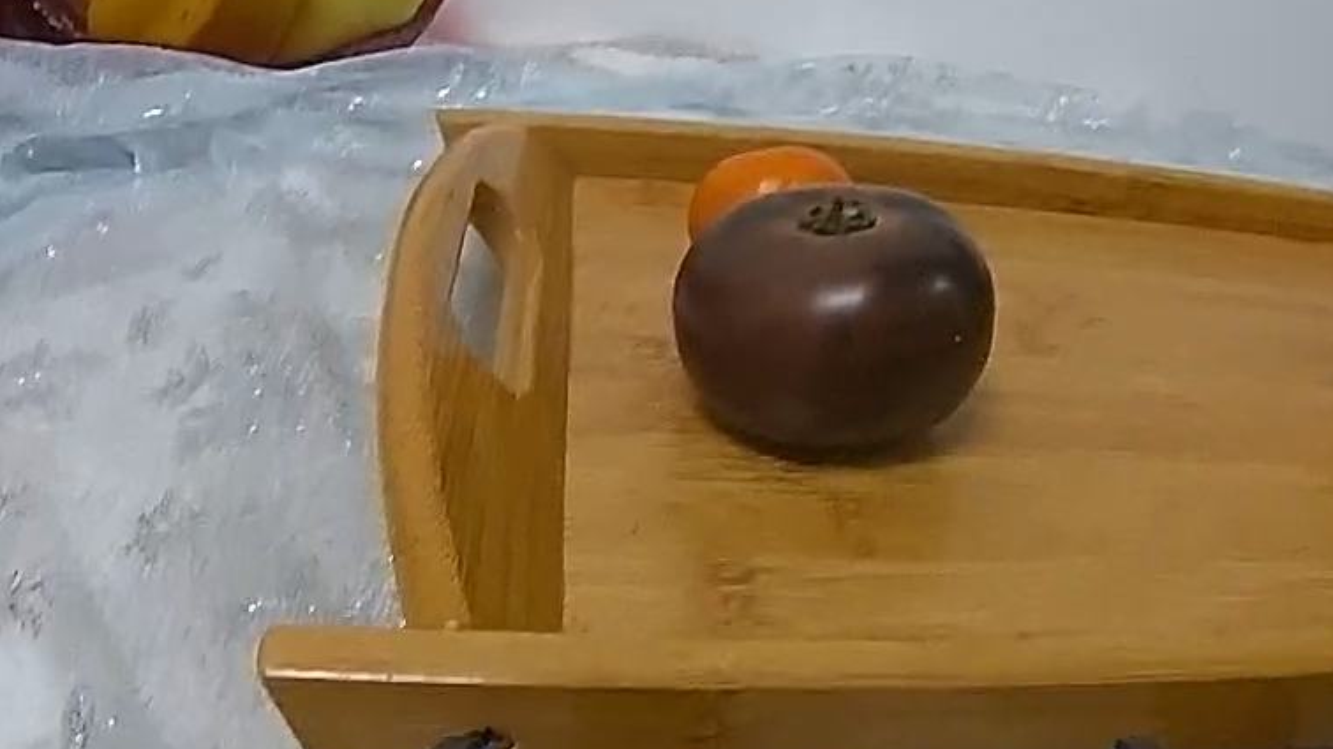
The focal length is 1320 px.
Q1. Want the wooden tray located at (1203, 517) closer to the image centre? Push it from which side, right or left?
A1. Right

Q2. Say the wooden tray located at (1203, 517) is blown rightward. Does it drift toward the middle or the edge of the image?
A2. The edge

